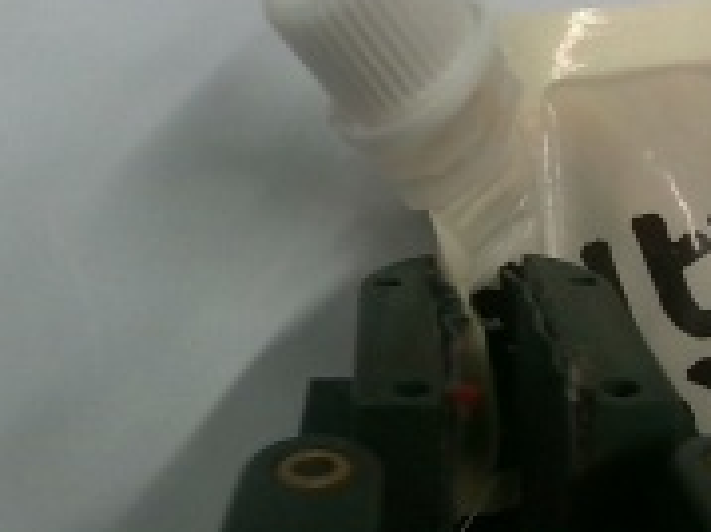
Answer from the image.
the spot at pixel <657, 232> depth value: 9.3 cm.
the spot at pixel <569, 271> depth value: 9.1 cm.
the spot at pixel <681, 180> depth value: 9.6 cm.
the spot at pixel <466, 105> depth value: 9.3 cm.
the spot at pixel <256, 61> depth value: 12.7 cm.
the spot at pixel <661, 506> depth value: 6.7 cm.
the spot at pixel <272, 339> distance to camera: 11.3 cm.
